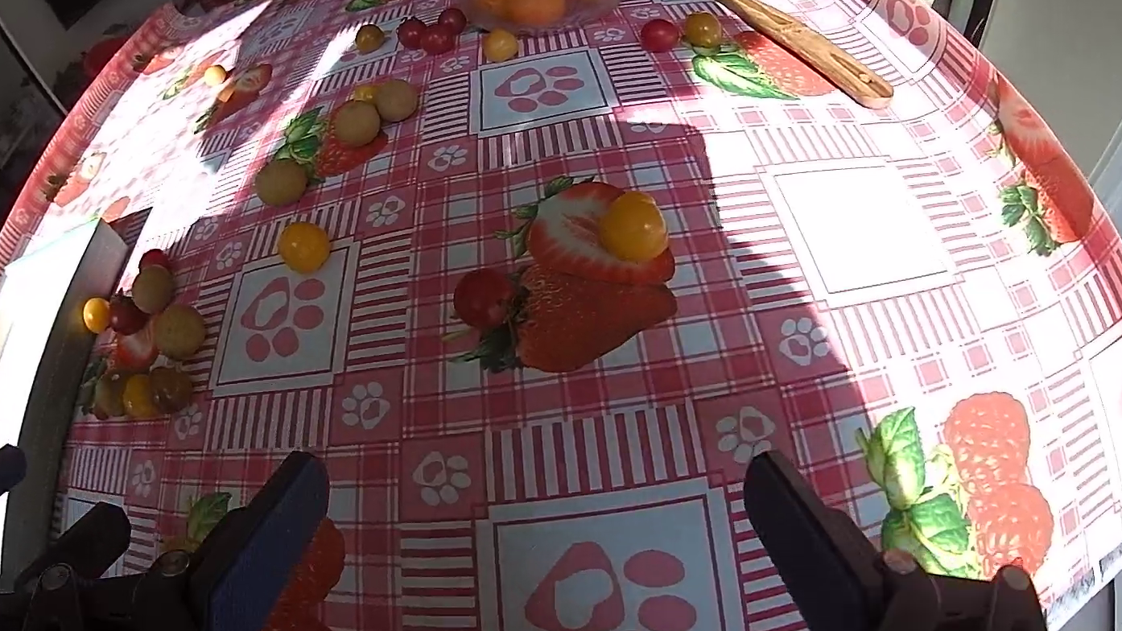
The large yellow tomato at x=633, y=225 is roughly 23 mm across.
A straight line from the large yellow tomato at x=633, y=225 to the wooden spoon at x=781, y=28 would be 192 mm long.
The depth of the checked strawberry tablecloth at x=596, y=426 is 150 mm.
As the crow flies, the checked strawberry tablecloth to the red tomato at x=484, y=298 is 55 mm.
